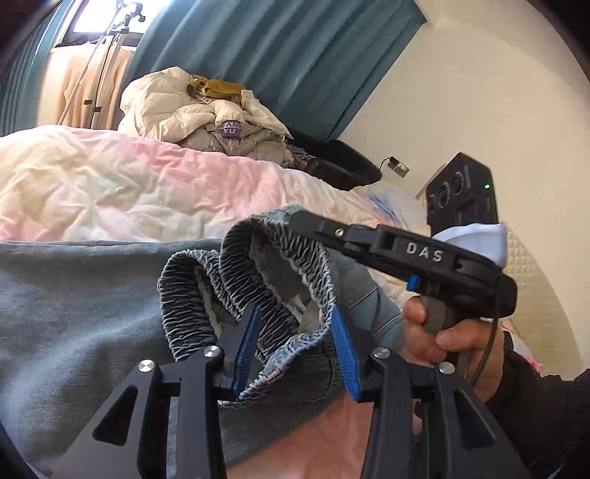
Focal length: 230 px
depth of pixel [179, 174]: 34.9 cm
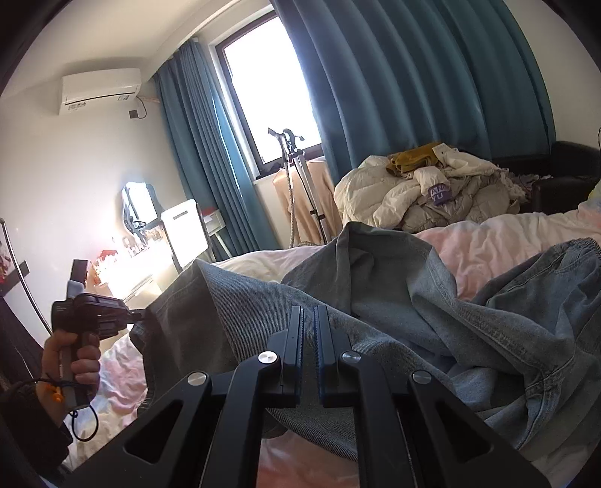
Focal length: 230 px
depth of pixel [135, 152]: 138.2 cm
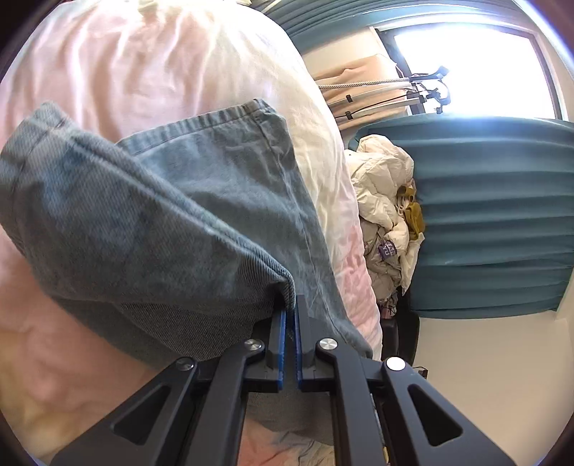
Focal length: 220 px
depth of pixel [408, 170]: 107.0 cm
